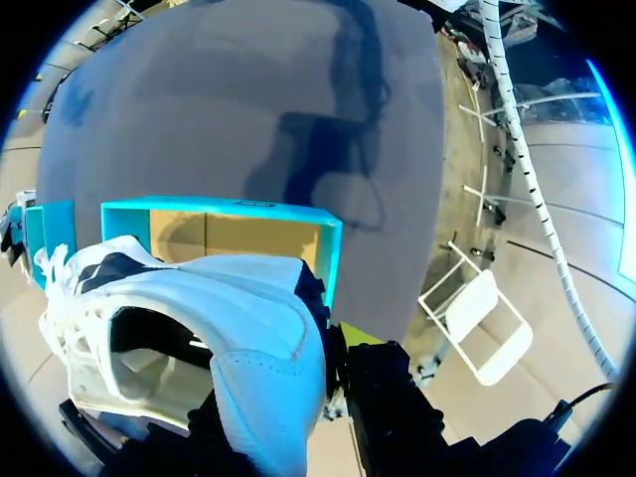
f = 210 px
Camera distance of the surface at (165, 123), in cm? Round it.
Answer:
Close to 30 centimetres.
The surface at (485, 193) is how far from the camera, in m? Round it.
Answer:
Approximately 1.17 metres.
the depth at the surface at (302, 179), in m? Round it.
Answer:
Around 0.35 metres.
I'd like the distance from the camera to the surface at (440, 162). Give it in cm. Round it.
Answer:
Maybe 36 centimetres.
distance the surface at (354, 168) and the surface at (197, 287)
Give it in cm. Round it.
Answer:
I'd say 33 centimetres.
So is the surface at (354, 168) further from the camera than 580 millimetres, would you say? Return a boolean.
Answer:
false
